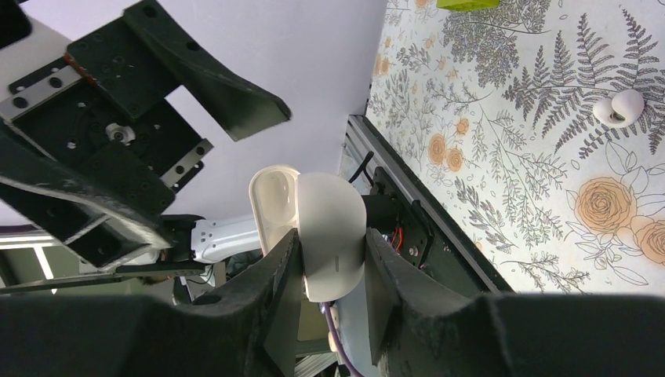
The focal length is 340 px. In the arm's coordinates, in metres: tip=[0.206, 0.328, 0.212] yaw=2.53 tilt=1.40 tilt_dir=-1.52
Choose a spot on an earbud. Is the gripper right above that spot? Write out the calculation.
Earbud: at (617, 111)
Where the gripper would land: (662, 222)
Error right in the image ≈ -0.015 m
Error up in the image ≈ 0.070 m
Image right, in the arm's axes = (cos(yaw), sin(yaw)) = (cos(2.53), sin(2.53)) = (-0.819, 0.574)
Image up, in the arm's axes = (-sin(yaw), cos(yaw)) = (-0.574, -0.819)
Move = error right × image right + error up × image up = -0.015 × (-0.819, 0.574) + 0.070 × (-0.574, -0.819) = (-0.028, -0.066) m
New position = tip + move = (0.206, 0.328) + (-0.028, -0.066) = (0.178, 0.262) m
Length of the move = √((-0.028)² + (-0.066)²) = 0.072 m
Lined up (within 0.02 m)? 0.072 ≥ 0.02, so no
